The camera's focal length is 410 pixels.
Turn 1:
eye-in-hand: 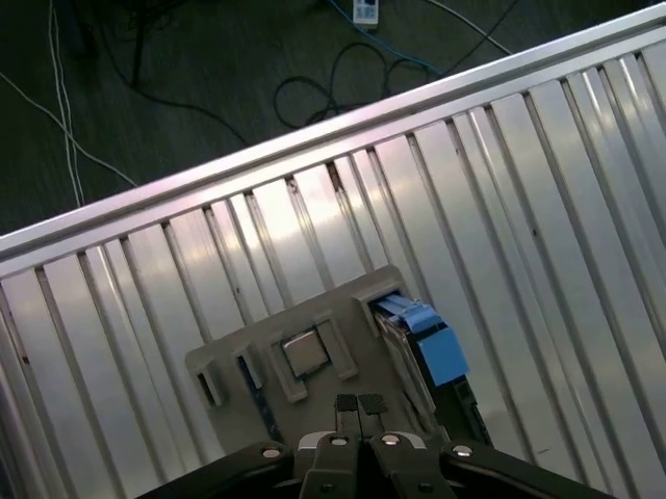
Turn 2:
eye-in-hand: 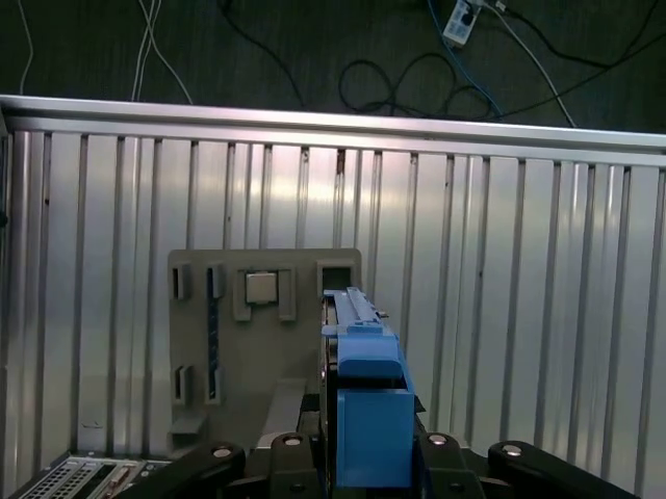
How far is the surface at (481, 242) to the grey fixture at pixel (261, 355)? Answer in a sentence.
Measured point to point, the surface at (481, 242) and the grey fixture at pixel (261, 355) are 271mm apart.

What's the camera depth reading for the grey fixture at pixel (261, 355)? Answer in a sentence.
Seen from the camera, the grey fixture at pixel (261, 355) lies at a depth of 446mm.

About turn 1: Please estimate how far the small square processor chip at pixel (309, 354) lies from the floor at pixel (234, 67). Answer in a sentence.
Measured in 3D, the distance from the small square processor chip at pixel (309, 354) to the floor at pixel (234, 67) is 1101mm.

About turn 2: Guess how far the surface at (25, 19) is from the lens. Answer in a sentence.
The camera sees the surface at (25, 19) at a depth of 1271mm.

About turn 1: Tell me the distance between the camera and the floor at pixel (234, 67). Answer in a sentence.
The picture puts the floor at pixel (234, 67) at a depth of 1215mm.

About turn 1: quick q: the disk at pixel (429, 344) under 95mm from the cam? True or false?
False.

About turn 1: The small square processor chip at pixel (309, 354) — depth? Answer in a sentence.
The small square processor chip at pixel (309, 354) appears at a camera distance of 358mm.

